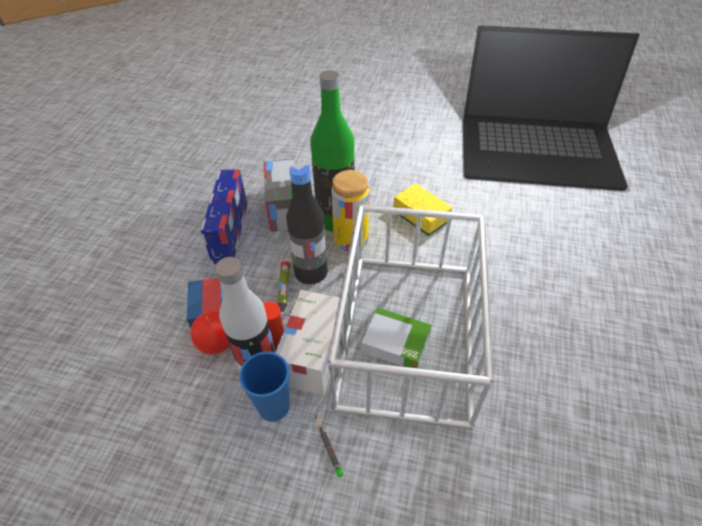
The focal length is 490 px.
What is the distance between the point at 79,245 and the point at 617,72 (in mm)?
1178

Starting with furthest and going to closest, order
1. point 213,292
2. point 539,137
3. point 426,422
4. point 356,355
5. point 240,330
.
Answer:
point 539,137 > point 213,292 > point 356,355 > point 426,422 > point 240,330

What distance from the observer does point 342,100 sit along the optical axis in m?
1.266

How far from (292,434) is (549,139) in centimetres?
86.5

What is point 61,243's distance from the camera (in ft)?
3.077

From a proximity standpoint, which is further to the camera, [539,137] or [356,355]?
[539,137]

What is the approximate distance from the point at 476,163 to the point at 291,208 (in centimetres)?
49.8

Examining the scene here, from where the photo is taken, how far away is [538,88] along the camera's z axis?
1121 millimetres

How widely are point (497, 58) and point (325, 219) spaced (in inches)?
21.87

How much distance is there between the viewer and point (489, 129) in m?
1.151

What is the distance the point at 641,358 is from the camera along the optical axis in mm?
761

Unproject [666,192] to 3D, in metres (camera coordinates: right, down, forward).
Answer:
(0.654, -0.146, 1.017)

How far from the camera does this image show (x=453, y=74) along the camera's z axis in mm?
1350

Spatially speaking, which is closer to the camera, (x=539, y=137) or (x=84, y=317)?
(x=84, y=317)

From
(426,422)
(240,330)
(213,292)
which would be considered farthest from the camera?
(213,292)

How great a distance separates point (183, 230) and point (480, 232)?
1.853 feet

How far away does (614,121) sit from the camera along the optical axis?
119.0 centimetres

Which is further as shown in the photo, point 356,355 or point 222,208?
point 222,208

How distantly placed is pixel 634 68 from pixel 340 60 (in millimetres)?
818

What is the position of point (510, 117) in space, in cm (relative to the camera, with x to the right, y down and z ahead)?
(38.0, -34.9, 117.0)

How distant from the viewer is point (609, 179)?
40.47 inches

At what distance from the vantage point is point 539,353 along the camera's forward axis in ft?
2.522

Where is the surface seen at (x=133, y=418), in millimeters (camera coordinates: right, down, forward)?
(-312, 224, 705)
